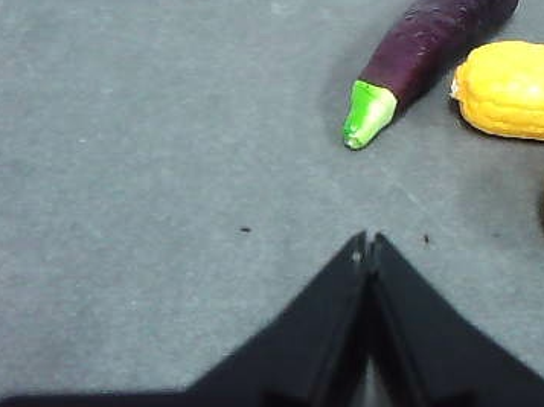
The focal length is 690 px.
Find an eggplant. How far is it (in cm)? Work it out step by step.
Location: (470, 2)
Endpoints: (398, 22), (442, 72)
Span in pixels = √((442 − 398)² + (72 − 22)²) = 67 px
Actual span ≈ 3.4 cm
Distance = focal length × actual span ÷ span in pixels = 690 × 3.4 ÷ 67 = 35.0 cm
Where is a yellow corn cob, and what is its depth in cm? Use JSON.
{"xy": [517, 89], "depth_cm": 30.4}
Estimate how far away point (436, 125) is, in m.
0.334
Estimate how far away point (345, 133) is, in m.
0.314
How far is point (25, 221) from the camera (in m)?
0.277
